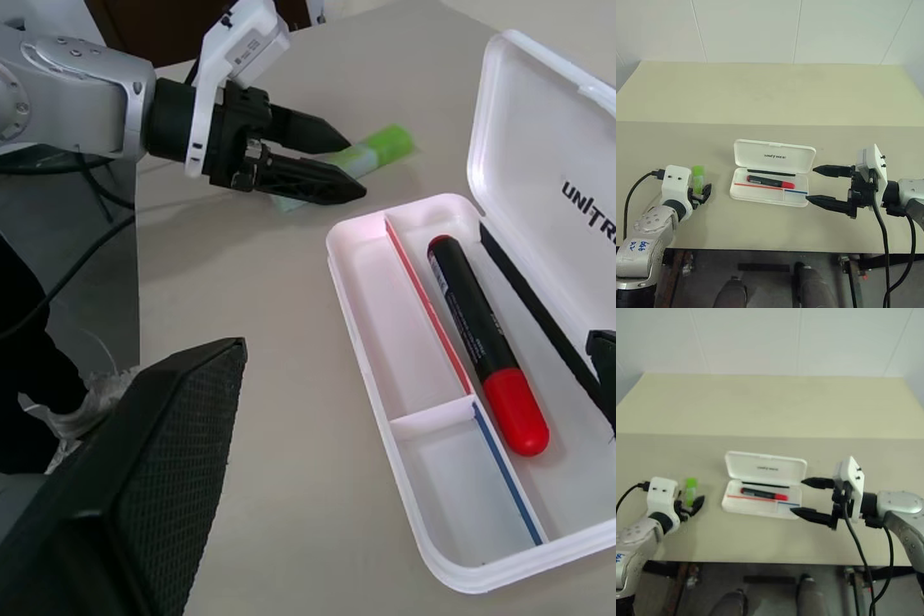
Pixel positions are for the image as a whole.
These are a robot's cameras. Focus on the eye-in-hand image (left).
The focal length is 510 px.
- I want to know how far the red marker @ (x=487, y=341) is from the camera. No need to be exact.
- Around 22cm.
